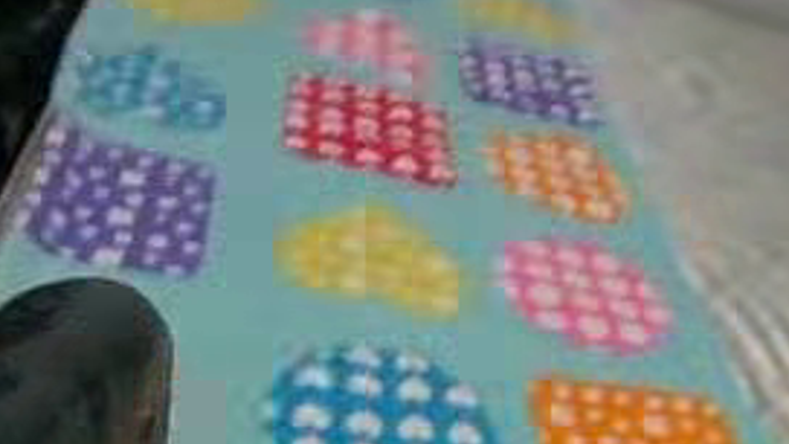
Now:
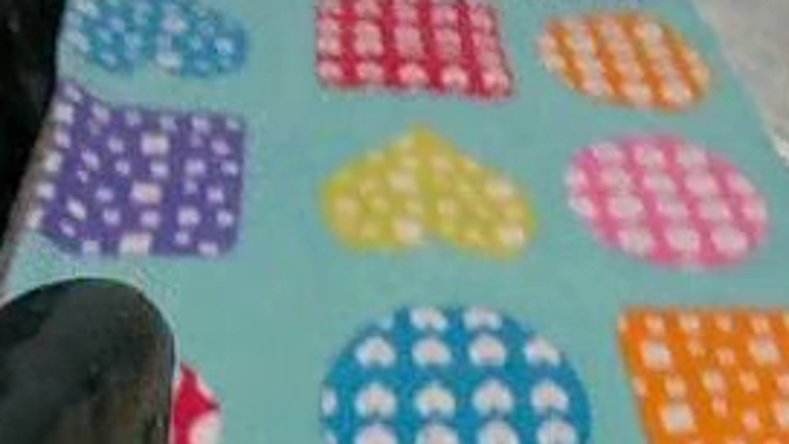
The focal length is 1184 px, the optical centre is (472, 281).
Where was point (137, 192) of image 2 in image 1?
[113, 215]
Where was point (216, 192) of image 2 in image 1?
[184, 226]
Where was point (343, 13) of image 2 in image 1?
[312, 97]
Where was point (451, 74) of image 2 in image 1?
[402, 162]
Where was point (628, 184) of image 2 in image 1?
[549, 275]
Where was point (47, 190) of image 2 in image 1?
[34, 197]
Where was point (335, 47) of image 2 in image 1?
[301, 124]
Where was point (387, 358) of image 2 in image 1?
[323, 383]
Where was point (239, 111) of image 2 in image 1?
[211, 163]
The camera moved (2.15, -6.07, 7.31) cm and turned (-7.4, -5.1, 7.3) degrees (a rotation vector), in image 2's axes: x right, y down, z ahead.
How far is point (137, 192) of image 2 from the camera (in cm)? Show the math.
In image 1: (113, 215)
Lens distortion: small
With the camera's turn undone = (113, 215) rotated by (7.4, 5.1, -7.3) degrees = (206, 103)
Shift in y = 103 - 192 = -89 px
Pixels from centre = 103 - 281 = -178 px
Depth = (focal length · move down - pixels from centre · move ahead) / shift = (1184 · (-6.07) - (-178) · 7.31) / (-89) = (-7186.88 - (-1301.18)) / (-89) = -5885.7 / (-89) = 66.1 cm
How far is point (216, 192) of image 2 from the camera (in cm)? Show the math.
In image 1: (184, 226)
Lens distortion: small
With the camera's turn undone = (184, 226) rotated by (7.4, 5.1, -7.3) degrees = (276, 104)
Shift in y = 104 - 192 = -88 px
Pixels from centre = 104 - 281 = -177 px
Depth = (focal length · move down - pixels from centre · move ahead) / shift = (1184 · (-6.07) - (-177) · 7.31) / (-88) = (-7186.88 - (-1293.87)) / (-88) = -5893.01 / (-88) = 67.0 cm
